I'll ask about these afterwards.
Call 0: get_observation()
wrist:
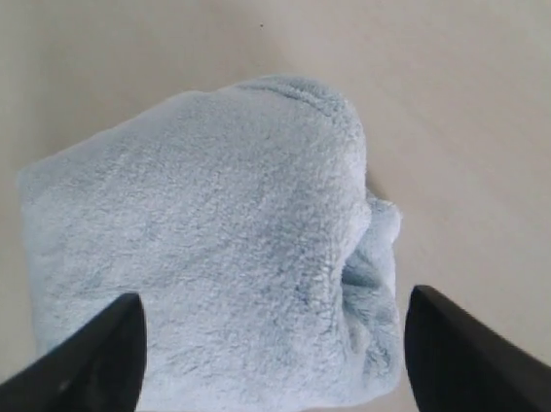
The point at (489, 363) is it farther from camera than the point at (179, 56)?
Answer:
Nope.
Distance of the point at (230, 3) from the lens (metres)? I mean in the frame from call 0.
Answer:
About 0.320m.
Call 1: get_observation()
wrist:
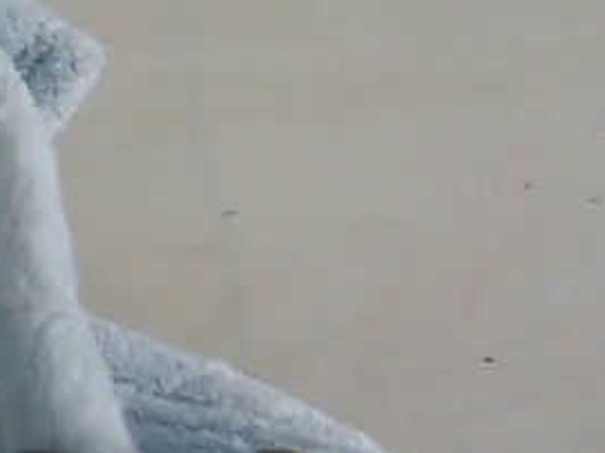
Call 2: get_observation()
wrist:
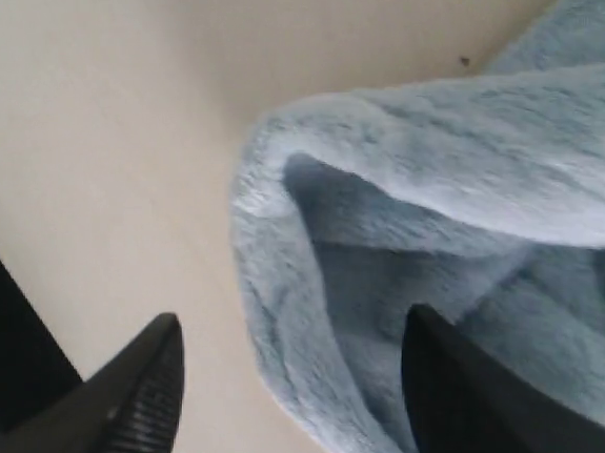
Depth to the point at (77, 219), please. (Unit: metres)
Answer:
About 0.203m.
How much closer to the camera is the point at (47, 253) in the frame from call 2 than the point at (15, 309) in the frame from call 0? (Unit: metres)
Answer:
0.136m.
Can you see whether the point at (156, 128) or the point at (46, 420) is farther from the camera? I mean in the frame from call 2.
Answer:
The point at (156, 128).
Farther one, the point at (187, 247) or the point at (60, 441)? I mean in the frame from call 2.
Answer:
The point at (187, 247).
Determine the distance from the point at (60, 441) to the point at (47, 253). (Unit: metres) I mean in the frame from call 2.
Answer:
About 0.159m.
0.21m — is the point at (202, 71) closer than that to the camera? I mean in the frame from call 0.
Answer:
Nope.
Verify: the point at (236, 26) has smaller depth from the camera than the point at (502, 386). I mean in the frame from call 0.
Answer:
Nope.
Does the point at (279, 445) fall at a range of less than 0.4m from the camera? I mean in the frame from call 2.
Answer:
Yep.
